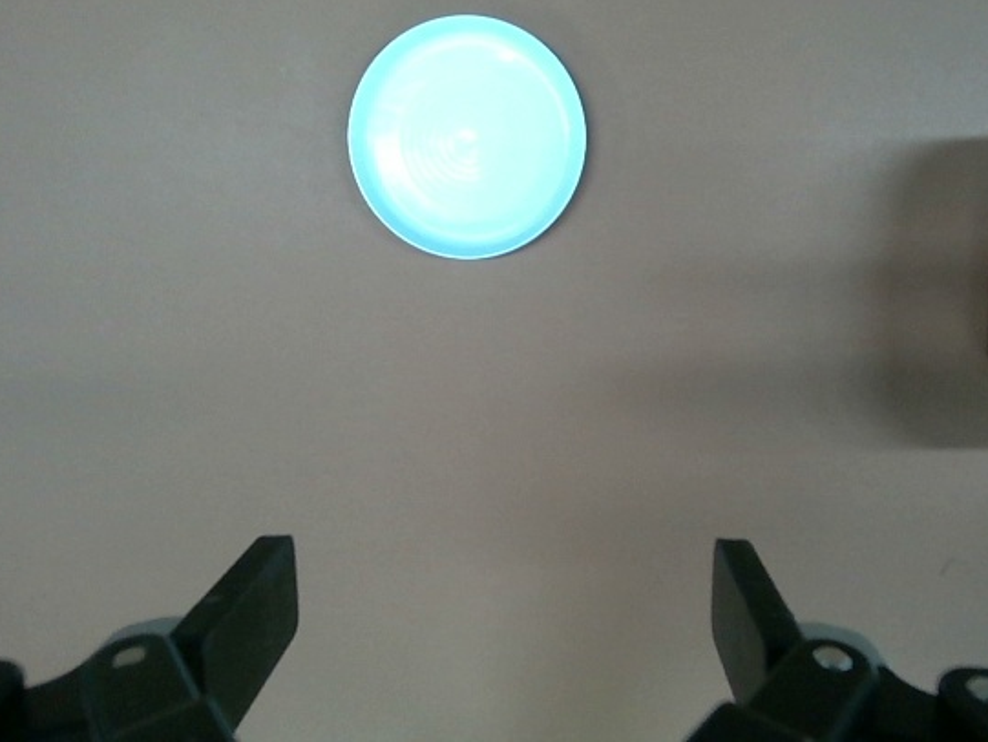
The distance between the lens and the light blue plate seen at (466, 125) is 56.2 cm.
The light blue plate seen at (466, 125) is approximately 18.6 cm in width.
